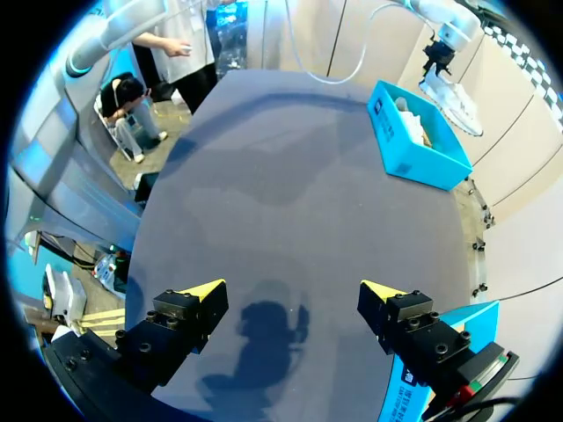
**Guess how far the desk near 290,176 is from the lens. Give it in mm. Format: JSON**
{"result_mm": 442}

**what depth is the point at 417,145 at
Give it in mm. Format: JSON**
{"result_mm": 360}

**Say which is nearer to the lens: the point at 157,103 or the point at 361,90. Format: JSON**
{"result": "point at 361,90"}

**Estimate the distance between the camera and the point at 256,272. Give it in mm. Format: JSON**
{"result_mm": 347}

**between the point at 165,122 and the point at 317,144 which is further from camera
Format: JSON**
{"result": "point at 165,122"}

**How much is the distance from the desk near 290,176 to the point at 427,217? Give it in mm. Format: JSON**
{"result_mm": 406}

